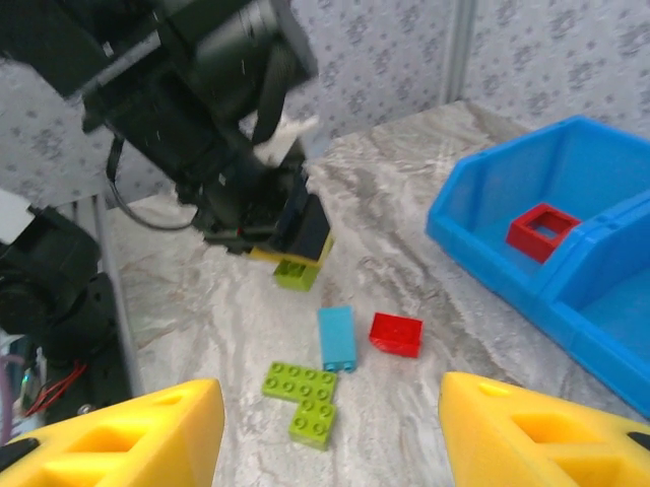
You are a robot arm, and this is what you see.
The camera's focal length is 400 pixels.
Operator: Does nudging the lime green brick near x=295, y=276 toward the left edge of the picture mean closing in on the red lego near x=396, y=335 sideways?
Robot: no
Operator: Which of the lime green brick near x=295, y=276 or the red lego near x=396, y=335 would a right-to-left scan of the image pass over second?
Robot: the lime green brick
